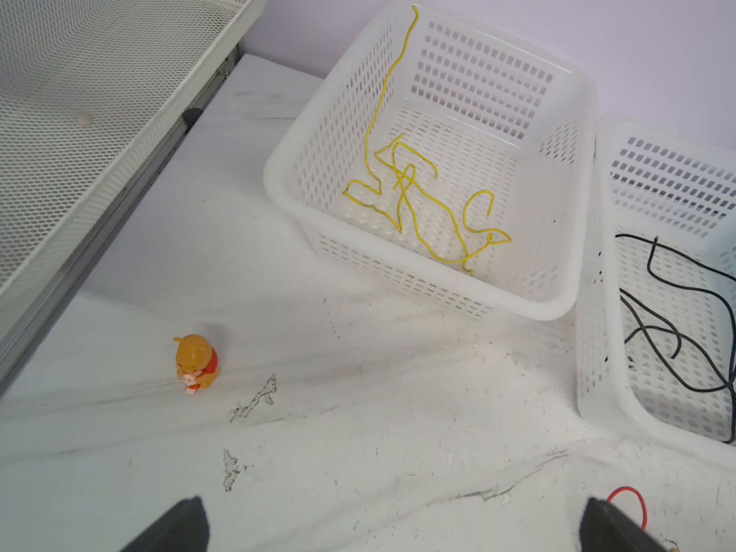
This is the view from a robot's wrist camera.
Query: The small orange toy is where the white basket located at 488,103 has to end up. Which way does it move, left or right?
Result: left
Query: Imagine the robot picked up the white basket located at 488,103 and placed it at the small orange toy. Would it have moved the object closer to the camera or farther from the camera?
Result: closer
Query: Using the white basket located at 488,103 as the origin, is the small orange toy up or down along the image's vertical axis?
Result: down
